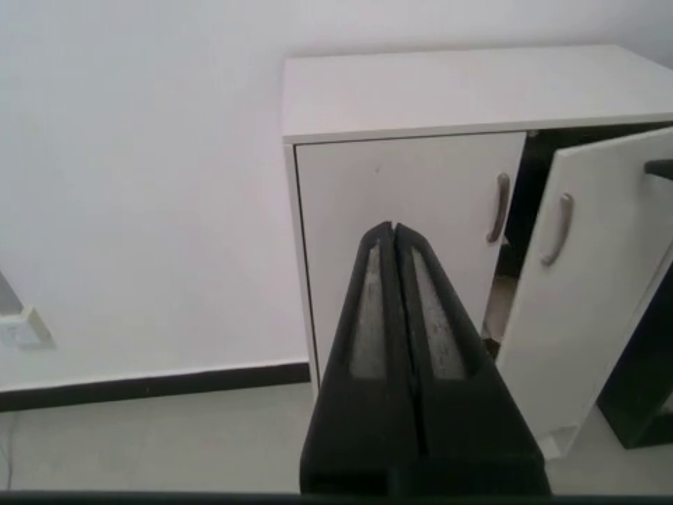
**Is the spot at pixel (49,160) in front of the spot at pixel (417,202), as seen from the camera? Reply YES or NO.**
NO

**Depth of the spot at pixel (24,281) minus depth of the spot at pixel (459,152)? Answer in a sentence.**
The camera's distance to the spot at pixel (24,281) is greater than its distance to the spot at pixel (459,152) by 369 mm.

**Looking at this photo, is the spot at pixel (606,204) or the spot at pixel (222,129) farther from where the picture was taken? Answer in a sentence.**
Of the spot at pixel (606,204) and the spot at pixel (222,129), the camera is farther from the spot at pixel (222,129).

